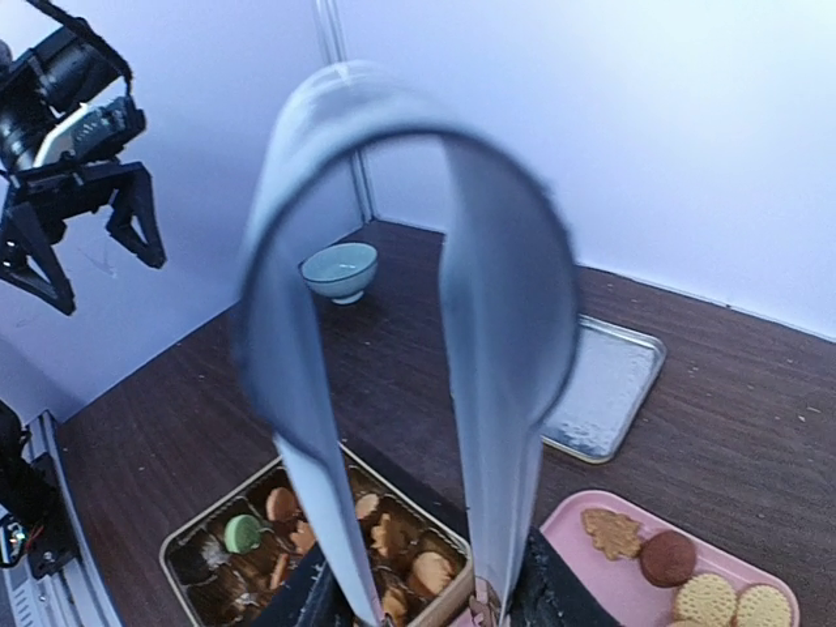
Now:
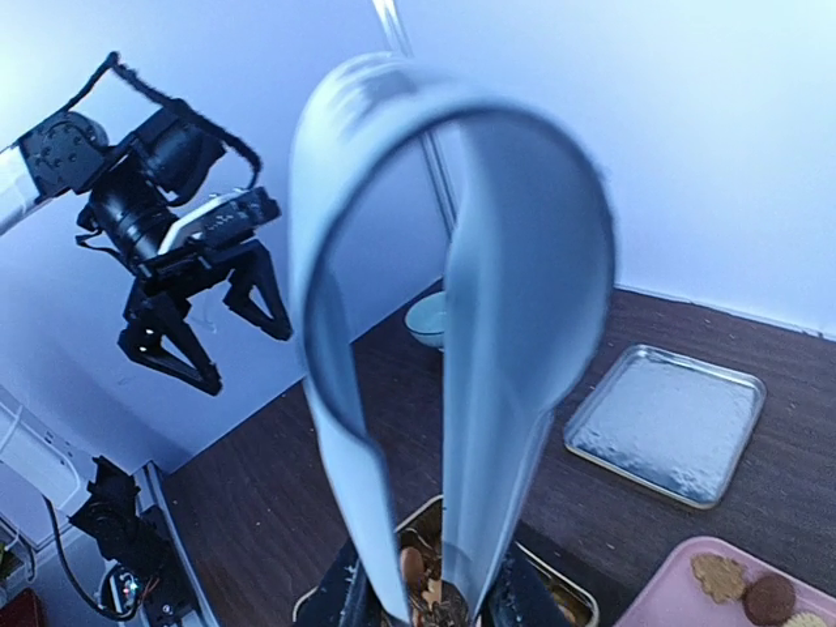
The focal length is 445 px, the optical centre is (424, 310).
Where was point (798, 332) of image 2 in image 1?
[705, 302]
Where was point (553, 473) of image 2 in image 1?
[436, 422]
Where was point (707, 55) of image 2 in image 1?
[624, 23]
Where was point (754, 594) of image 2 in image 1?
[650, 552]
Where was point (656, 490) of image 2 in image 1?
[546, 442]
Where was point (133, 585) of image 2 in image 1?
[20, 535]
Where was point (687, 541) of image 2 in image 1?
[577, 494]
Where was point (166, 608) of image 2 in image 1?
[48, 555]
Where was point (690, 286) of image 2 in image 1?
[594, 252]
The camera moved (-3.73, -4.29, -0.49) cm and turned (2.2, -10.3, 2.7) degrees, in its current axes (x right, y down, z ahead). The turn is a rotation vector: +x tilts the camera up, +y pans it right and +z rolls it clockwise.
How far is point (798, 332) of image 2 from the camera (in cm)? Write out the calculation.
Same point in image 1: (705, 302)
Lens distortion: too large to triangulate
Depth by eye ≈ 44.4 cm
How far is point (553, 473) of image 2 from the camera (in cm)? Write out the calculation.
Same point in image 1: (436, 422)
Lens distortion: too large to triangulate
Depth by eye ≈ 42.0 cm
